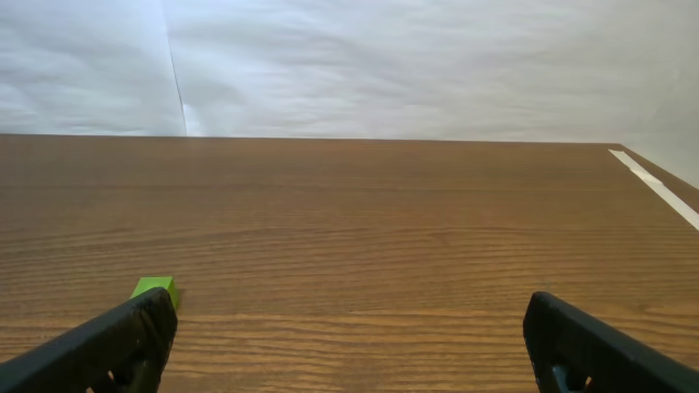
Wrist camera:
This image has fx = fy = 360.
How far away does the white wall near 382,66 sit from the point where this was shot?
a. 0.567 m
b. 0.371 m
a
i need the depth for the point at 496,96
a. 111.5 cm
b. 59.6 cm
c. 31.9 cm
b
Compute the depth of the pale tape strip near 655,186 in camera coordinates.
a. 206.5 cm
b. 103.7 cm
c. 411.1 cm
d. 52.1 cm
d
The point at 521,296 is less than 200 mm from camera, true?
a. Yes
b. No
b
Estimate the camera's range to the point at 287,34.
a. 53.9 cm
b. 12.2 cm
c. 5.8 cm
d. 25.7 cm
a
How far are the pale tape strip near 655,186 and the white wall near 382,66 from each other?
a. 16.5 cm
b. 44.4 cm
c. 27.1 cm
b
